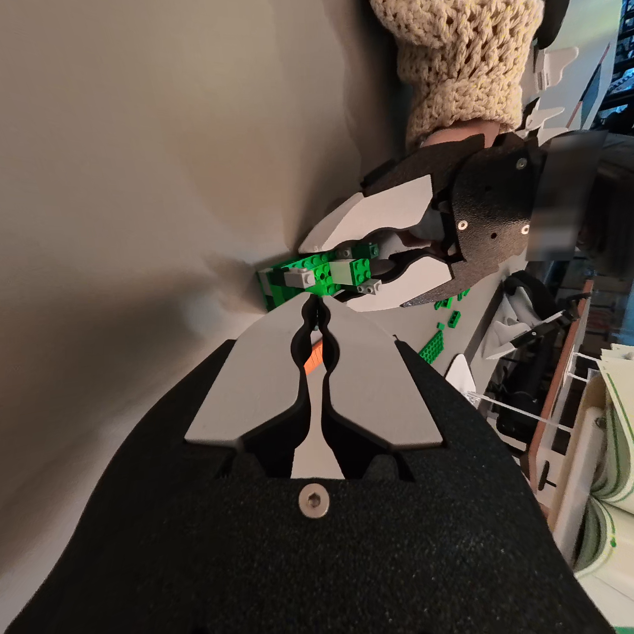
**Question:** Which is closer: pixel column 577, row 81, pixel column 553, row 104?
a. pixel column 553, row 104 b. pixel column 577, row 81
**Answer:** a

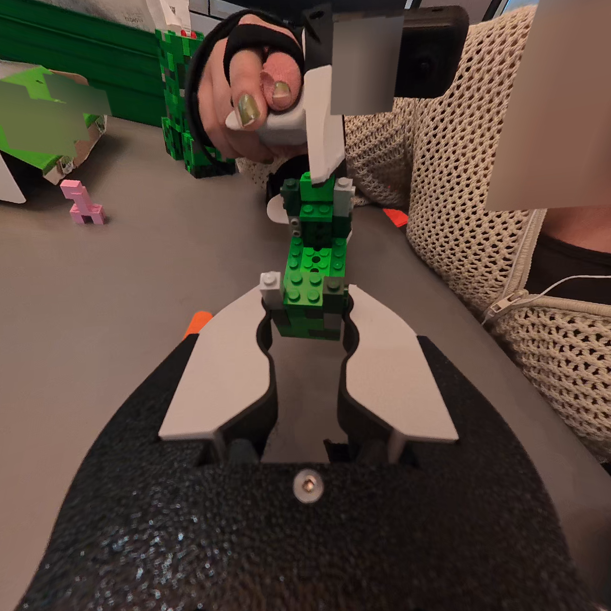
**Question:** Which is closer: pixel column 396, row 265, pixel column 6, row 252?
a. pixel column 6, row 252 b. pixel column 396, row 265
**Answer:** a

